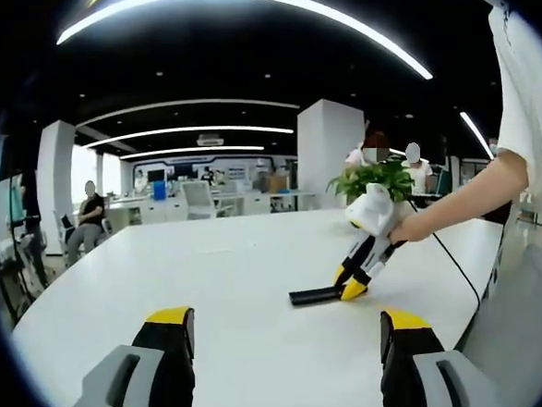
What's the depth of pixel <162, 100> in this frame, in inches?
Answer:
110.4 in
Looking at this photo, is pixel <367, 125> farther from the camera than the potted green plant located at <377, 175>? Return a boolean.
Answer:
true
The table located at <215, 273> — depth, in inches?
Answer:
17.3 in
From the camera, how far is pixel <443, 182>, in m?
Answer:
1.209 m
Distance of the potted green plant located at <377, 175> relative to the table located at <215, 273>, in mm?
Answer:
664 mm
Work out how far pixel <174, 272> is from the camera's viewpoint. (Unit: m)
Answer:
0.432 m
